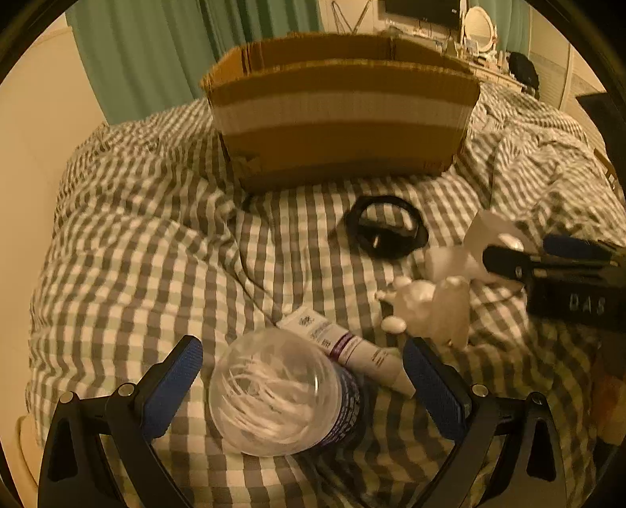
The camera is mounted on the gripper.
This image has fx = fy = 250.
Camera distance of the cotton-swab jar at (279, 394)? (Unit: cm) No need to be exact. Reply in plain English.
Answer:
The distance between the lens and the cotton-swab jar at (279, 394) is 11 centimeters.
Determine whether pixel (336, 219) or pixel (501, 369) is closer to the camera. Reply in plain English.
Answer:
Depth-wise, of pixel (336, 219) and pixel (501, 369), the nearer is pixel (501, 369).
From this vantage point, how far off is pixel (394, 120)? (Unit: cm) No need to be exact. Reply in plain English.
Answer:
The range from the camera to pixel (394, 120) is 21 centimeters.
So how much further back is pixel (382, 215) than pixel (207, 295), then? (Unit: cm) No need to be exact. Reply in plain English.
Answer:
Measured from the camera, pixel (382, 215) sits behind pixel (207, 295) by 7 centimeters.
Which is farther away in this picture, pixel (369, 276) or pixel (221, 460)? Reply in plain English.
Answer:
Of pixel (369, 276) and pixel (221, 460), the one farther from the camera is pixel (369, 276).
